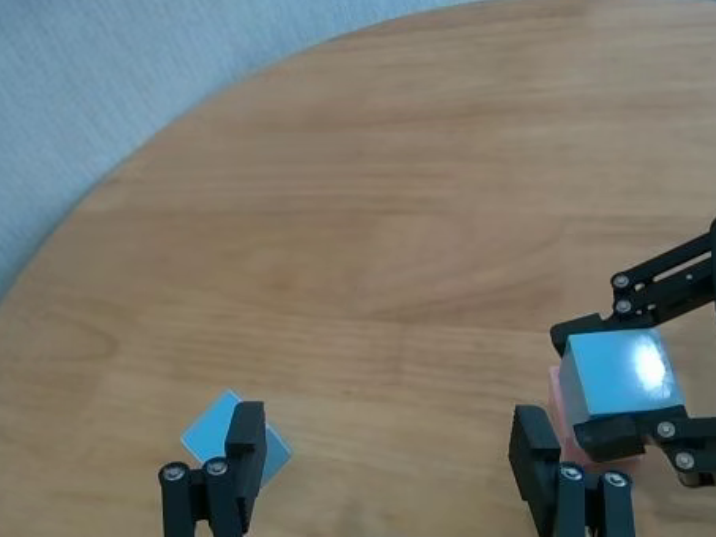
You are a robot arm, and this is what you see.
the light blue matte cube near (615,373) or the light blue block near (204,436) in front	The light blue matte cube
